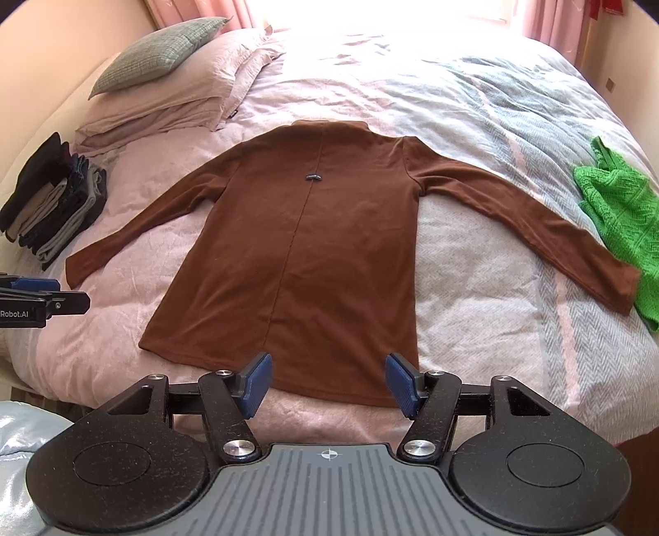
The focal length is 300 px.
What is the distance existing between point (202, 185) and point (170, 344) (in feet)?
1.15

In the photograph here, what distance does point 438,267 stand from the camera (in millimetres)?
443

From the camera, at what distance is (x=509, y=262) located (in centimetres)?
43.2

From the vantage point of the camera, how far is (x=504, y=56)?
72.9cm

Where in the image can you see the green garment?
(618, 223)

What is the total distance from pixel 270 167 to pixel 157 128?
51.4 cm

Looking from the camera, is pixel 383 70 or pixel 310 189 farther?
pixel 383 70

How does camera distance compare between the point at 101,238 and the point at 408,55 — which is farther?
the point at 408,55

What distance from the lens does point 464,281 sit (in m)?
0.43

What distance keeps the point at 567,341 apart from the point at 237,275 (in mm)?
538

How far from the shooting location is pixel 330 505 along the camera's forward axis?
44mm

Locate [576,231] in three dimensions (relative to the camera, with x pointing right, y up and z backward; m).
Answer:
(0.443, 0.098, -0.417)

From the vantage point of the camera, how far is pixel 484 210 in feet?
1.51

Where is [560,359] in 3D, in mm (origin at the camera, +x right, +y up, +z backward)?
(344, -109, -356)

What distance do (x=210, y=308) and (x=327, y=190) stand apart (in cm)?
29.3

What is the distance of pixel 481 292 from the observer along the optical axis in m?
0.42

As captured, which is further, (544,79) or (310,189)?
(544,79)

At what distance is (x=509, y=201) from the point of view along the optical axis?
0.47 meters
